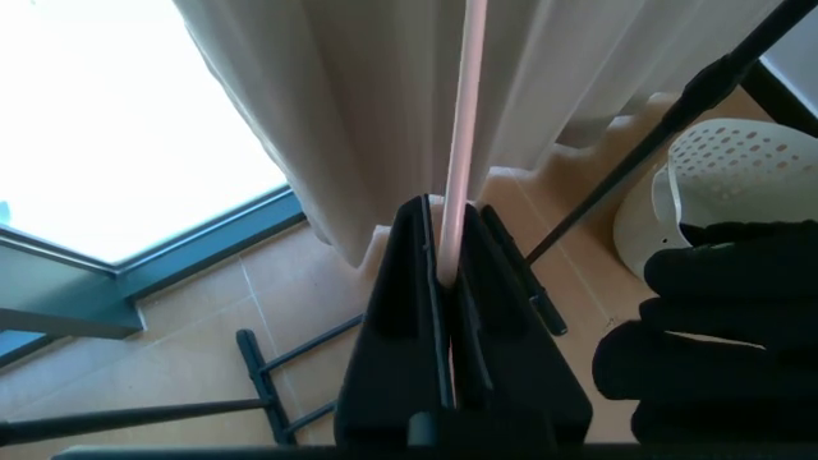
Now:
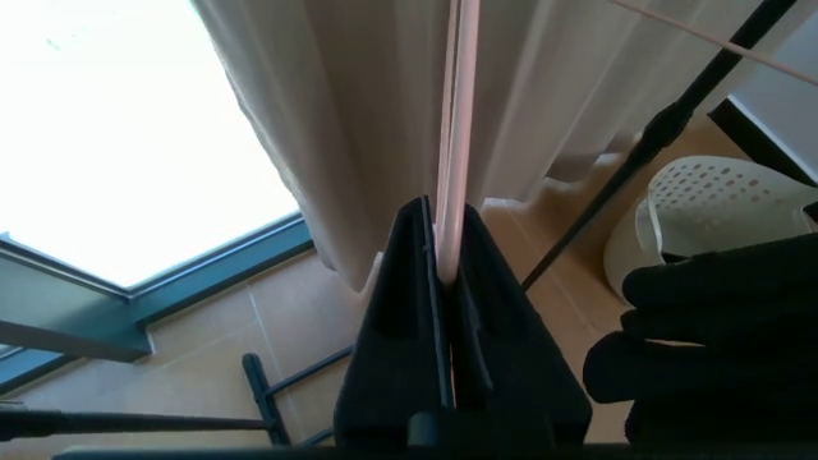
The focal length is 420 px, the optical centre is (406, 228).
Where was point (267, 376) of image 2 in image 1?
[263, 352]
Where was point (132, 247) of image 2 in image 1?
[114, 221]
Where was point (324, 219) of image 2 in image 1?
[315, 195]
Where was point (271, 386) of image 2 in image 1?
[267, 363]
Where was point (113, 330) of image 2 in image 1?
[100, 307]
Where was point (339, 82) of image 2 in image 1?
[325, 36]
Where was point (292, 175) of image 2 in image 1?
[275, 145]
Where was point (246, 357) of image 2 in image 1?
[240, 333]
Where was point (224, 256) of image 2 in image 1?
[214, 228]
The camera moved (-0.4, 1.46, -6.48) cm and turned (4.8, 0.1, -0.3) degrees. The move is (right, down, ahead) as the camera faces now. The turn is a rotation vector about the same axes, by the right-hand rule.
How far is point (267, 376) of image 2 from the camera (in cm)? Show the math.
In image 1: (263, 352)
Lens distortion: small
Corrected for the turn = (263, 352) rotated by (-4.8, -0.1, 0.3) degrees = (257, 391)
Parallax in y = 391 − 376 = 15 px
Pixels from centre = 391 − 228 = 163 px
Depth = (focal length × move down − pixels from centre × move ahead) / parallax = (420 × 1.46 − 163 × (-6.48)) / 15 = (613.2 − (-1056.24)) / 15 = 1669.44 / 15 = 111.3 cm
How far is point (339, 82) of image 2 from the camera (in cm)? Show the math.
In image 1: (325, 36)
Lens distortion: small
Corrected for the turn = (325, 36) rotated by (-4.8, -0.1, 0.3) degrees = (328, 77)
Parallax in x = 328 − 339 = -11 px
Pixels from centre = 328 − 406 = -78 px
Depth = (focal length × move right − pixels from centre × move ahead) / parallax = (420 × (-0.4) − (-78) × (-6.48)) / (-11) = (-168 − 505.44) / (-11) = -673.44 / (-11) = 61.2 cm
